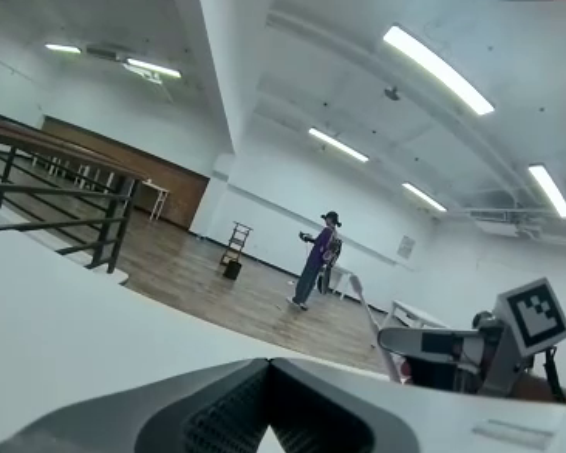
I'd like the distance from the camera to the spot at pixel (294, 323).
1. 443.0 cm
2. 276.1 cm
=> 2
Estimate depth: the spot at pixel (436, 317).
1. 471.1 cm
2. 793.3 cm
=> 1
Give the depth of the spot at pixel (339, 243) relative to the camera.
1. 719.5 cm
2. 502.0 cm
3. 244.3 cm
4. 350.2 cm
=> 4
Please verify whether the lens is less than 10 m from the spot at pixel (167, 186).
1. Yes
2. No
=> 1
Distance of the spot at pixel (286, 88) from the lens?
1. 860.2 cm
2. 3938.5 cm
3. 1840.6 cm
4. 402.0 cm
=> 4
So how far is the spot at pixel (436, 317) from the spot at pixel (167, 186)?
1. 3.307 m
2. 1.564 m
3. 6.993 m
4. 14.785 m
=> 3
